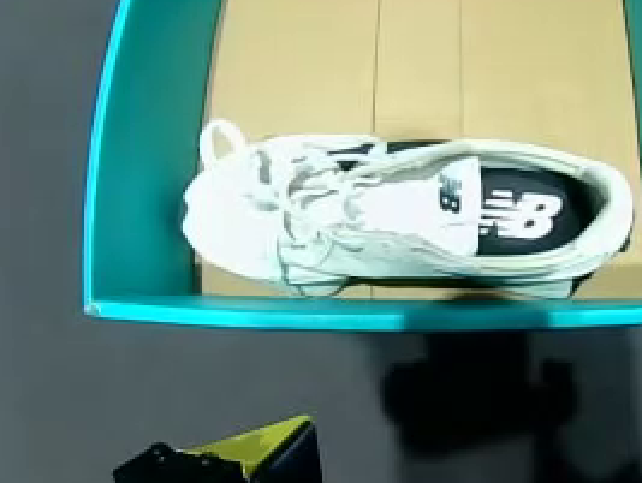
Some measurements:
[request] What depth does the camera see the white shoe at <421, 205> at?
Options: 7 inches | 11 inches
[reply] 11 inches
[request] How far away does pixel <263, 282> sit from the point where this was shot?
Options: 7 inches | 15 inches | 10 inches
[reply] 15 inches
[request] What is the distance between the camera and pixel <611, 75>?
Options: 7 inches | 13 inches
[reply] 13 inches
[request] What is the depth value of pixel <549, 368>?
Options: 13 inches | 34 inches | 21 inches | 8 inches
[reply] 13 inches
[request] What's the range from the camera to pixel <198, 371>?
Options: 2 inches | 16 inches | 8 inches | 4 inches
[reply] 16 inches
[request] i need the depth for pixel <212, 210>
Options: 6 inches | 27 inches | 56 inches | 13 inches
[reply] 13 inches
[request] Tell me how far into the scene pixel <542, 445> sits, measured from the camera.
Options: 13 inches | 18 inches
[reply] 13 inches
[request] Would you say pixel <544, 121> lies more than 20 inches from where the camera is?
Options: Yes | No
[reply] No
